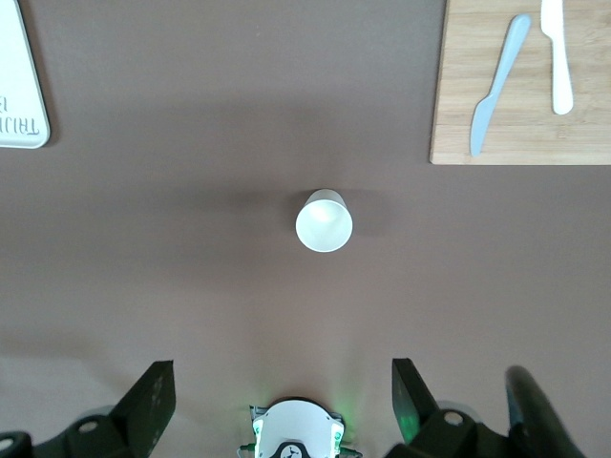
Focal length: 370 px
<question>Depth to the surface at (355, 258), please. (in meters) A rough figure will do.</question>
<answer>It's roughly 0.61 meters from the lens.</answer>
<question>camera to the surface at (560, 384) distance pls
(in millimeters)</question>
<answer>677 millimeters.</answer>
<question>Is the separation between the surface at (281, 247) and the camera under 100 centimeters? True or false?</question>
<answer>True.</answer>
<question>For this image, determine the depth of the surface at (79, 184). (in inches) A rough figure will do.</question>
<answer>About 23 inches.</answer>
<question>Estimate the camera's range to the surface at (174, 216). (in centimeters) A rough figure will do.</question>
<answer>Roughly 60 centimeters.</answer>
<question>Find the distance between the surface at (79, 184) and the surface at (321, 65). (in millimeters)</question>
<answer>Somewhere around 423 millimeters.</answer>
